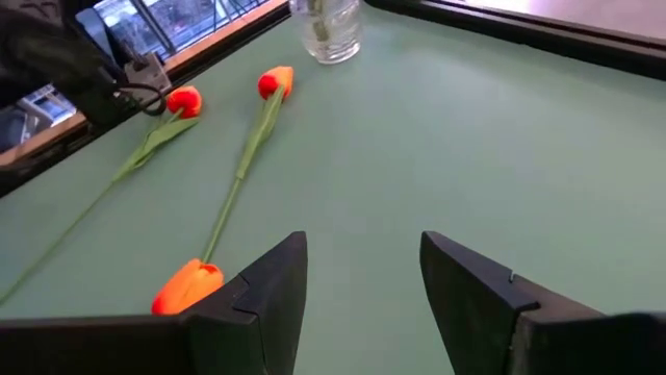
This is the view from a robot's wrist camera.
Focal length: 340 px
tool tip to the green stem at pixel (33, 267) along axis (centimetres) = 16.6
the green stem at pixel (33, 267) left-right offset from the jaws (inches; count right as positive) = -11.5
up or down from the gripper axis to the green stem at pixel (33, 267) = down
